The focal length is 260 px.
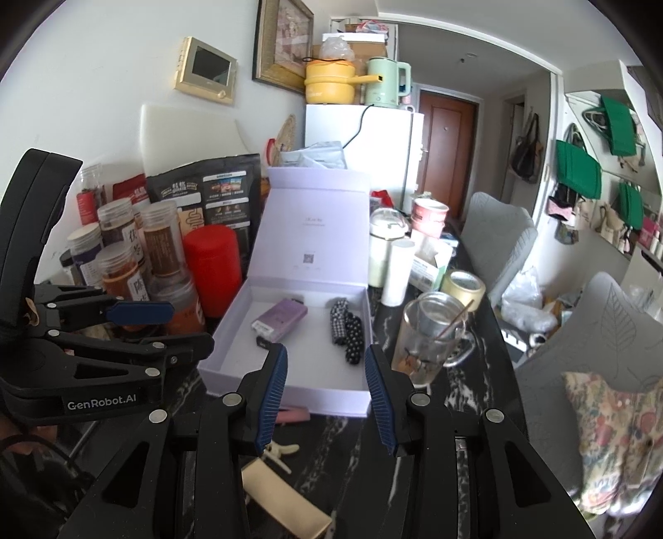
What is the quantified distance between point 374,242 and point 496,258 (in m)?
0.399

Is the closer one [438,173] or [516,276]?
[516,276]

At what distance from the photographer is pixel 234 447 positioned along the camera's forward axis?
6.2 cm

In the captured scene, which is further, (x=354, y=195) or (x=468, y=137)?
(x=468, y=137)

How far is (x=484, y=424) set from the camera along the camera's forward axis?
6.0 centimetres

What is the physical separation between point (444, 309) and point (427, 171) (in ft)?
12.084

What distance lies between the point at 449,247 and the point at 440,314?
0.747 ft

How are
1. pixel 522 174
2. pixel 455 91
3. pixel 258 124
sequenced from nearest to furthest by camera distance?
pixel 258 124
pixel 522 174
pixel 455 91

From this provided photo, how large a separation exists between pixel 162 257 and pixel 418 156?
3.310 ft

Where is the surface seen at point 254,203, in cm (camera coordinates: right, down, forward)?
(-14.2, -15.8, 47.7)

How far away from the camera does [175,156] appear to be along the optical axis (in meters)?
0.447

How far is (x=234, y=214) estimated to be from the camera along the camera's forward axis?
0.464 m

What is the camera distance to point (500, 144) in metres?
2.140

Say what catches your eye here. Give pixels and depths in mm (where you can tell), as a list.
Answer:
- spoon [453, 321]: 309 mm
- pink tube [292, 415]: 282 mm
- open lilac gift box [286, 394]
- red canister [214, 270]: 384 mm
- tan box [286, 504]
- tape roll [462, 288]

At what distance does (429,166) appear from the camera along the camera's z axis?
3264mm

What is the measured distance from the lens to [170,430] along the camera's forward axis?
60mm

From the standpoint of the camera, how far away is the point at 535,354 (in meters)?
0.445

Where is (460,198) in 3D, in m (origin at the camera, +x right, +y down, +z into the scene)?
(2.044, -1.283, 3.342)
